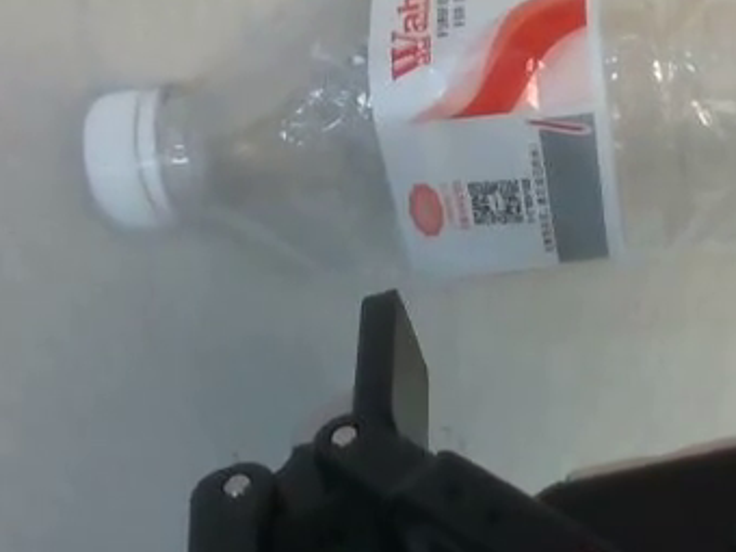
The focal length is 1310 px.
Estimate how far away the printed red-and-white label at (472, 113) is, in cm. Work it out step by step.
Physical size ≈ 4.7 cm
Edge pixels: (378, 123), (604, 101)
Size in pixels = √((604 - 378)² + (123 - 101)²) = 227 px
Distance = focal length · physical size / size in pixels = 1310 · 4.7 / 227 = 27.1 cm
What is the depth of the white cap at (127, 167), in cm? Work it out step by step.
Physical size ≈ 3.1 cm
Edge pixels: (119, 91), (134, 227)
Size in pixels = √((134 - 119)² + (227 - 91)²) = 137 px
Distance = focal length · physical size / size in pixels = 1310 · 3.1 / 137 = 29.6 cm
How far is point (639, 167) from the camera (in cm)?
27.8
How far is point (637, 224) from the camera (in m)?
0.288
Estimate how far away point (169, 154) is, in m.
0.300
